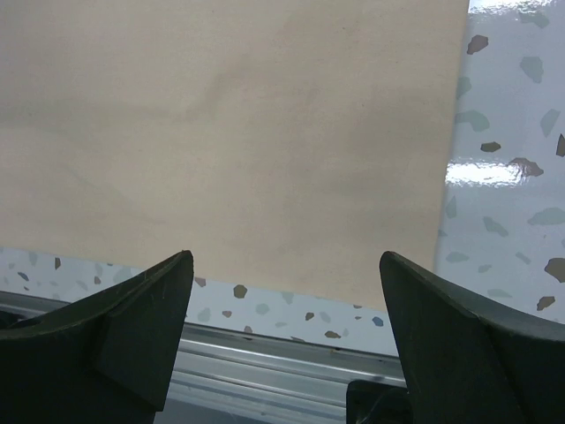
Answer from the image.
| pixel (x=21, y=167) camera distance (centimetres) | 32.3 |
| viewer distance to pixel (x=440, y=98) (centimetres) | 20.2 |
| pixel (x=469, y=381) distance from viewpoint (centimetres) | 7.7 |
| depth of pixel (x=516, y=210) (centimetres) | 21.4 |
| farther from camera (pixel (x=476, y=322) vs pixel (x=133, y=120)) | pixel (x=133, y=120) |
